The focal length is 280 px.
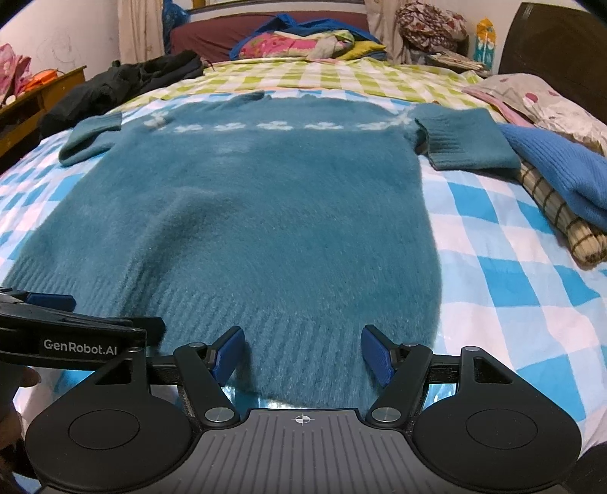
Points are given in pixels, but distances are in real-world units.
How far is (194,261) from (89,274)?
10.6 centimetres

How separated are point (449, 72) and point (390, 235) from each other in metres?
1.346

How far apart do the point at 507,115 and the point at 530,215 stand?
0.581 m

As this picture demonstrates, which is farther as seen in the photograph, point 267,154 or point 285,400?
point 267,154

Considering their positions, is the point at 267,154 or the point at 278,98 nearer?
the point at 267,154

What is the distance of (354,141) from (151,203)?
243 millimetres

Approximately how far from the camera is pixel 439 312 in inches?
6.94

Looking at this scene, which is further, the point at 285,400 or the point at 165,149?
the point at 165,149

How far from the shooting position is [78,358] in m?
0.096

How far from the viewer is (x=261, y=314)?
17.3 centimetres

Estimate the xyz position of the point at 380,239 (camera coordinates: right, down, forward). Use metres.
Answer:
(0.061, -0.007, 0.220)

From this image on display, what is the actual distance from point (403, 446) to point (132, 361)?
0.259 ft

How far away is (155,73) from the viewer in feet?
2.659

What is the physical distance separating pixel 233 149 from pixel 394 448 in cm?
33.7

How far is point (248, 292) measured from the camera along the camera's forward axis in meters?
0.185

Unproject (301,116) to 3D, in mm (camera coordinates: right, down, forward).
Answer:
(-3, -207, 420)

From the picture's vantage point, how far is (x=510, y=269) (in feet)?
0.691

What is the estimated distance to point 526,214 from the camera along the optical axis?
276 mm

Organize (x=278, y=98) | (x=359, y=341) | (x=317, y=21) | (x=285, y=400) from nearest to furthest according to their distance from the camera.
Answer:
(x=285, y=400) → (x=359, y=341) → (x=278, y=98) → (x=317, y=21)

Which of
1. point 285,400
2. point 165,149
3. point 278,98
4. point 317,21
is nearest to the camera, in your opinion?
point 285,400

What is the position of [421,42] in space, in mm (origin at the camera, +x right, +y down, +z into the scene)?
(785, -1381, 1421)

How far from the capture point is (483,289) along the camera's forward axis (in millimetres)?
194

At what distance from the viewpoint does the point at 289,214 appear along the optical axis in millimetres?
238
